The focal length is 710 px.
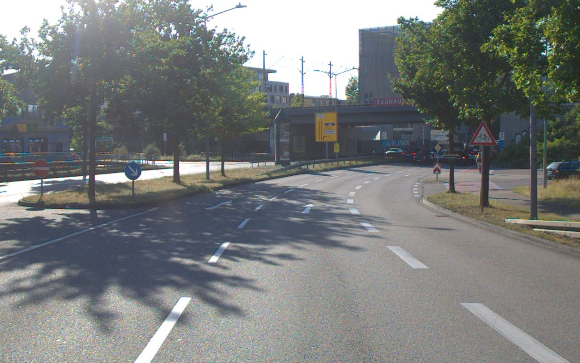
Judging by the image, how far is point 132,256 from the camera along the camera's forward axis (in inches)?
456

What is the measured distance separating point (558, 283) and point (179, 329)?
5521mm

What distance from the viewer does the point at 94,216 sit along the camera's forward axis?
63.5 ft

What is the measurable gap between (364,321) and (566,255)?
7245 mm

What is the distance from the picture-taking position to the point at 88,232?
15227mm

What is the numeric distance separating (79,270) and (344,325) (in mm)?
4687

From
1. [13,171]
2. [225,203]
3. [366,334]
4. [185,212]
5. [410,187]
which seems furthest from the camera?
[13,171]

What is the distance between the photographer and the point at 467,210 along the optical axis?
75.2ft

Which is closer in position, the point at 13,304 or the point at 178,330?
the point at 178,330

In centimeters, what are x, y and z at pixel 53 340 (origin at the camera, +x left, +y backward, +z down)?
(209, -633, 134)

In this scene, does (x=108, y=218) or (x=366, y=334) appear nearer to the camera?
(x=366, y=334)

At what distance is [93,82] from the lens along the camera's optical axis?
22.5 metres

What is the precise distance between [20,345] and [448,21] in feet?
63.9

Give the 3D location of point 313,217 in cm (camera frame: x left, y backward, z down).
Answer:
(-69, -2105, 102)

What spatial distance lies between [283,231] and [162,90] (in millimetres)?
9613

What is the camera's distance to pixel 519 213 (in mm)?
21202

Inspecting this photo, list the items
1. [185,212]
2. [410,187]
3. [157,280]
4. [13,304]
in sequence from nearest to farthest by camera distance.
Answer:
[13,304] < [157,280] < [185,212] < [410,187]

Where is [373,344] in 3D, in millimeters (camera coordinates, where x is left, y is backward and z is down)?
(-738, -6330, 1372)

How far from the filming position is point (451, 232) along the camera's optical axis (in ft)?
57.2

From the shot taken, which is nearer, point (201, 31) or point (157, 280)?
point (157, 280)

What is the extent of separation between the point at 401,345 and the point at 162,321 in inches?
92.3

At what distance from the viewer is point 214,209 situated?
75.7 ft

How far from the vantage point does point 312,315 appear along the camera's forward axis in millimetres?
7476
